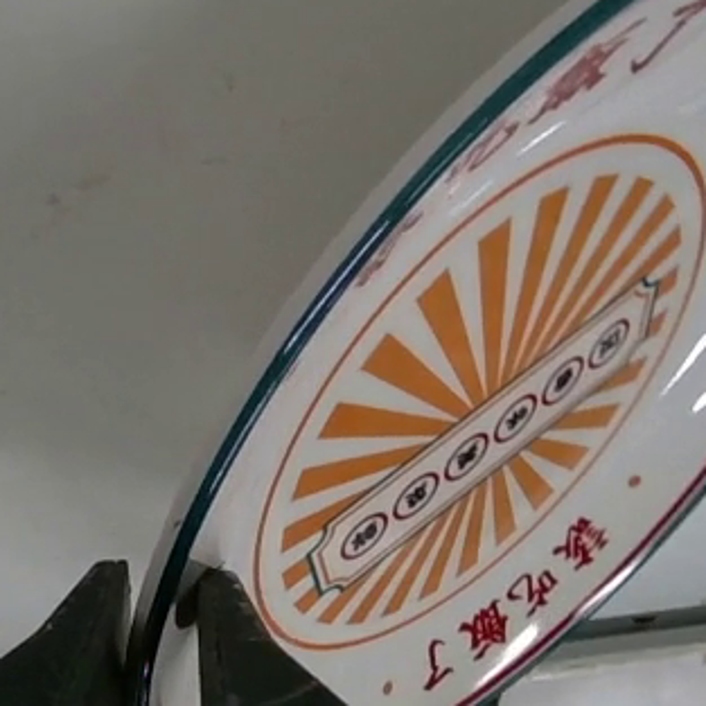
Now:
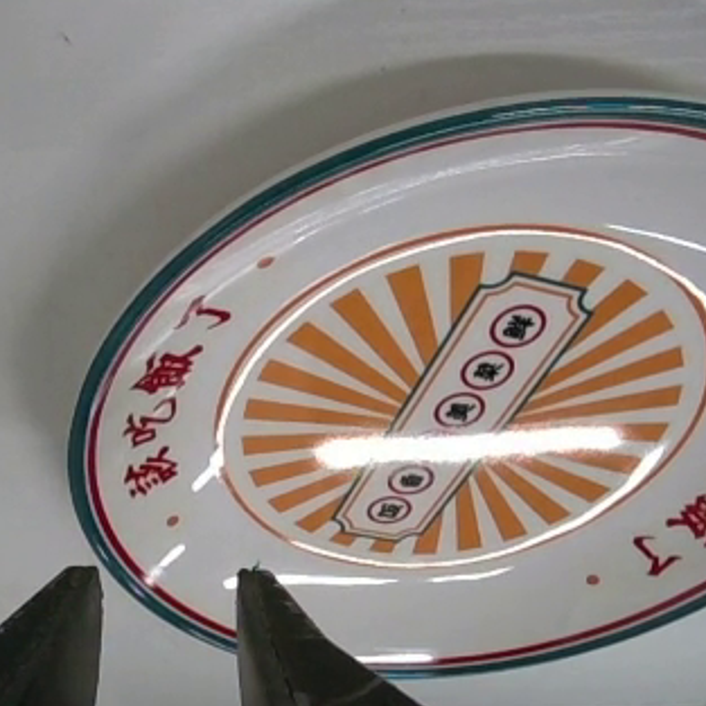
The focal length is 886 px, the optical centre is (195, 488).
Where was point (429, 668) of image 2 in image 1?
hidden
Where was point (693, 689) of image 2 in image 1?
[686, 587]
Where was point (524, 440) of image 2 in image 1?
hidden
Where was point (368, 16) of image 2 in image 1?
out of view
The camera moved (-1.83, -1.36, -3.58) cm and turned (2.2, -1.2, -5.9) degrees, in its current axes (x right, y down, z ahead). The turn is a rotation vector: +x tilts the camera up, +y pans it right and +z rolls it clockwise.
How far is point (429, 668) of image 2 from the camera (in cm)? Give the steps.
In image 1: hidden, so can't triangulate
Depth ~ 32.2 cm
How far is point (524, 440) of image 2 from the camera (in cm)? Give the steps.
In image 1: hidden, so can't triangulate
Depth ~ 23.8 cm
